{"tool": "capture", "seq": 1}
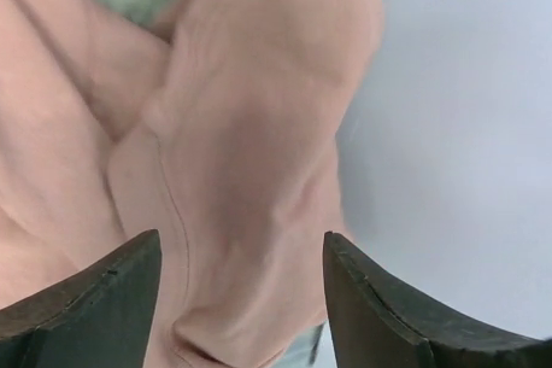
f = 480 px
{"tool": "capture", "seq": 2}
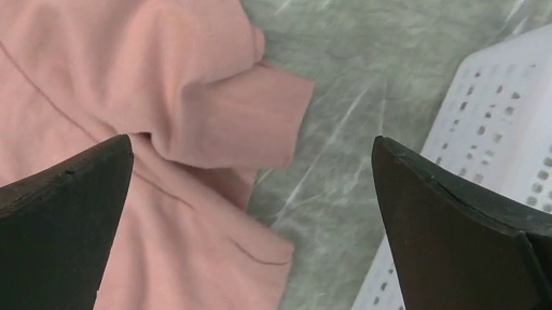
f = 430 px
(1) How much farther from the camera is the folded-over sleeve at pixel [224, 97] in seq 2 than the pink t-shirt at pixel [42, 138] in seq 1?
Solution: 0.068 meters
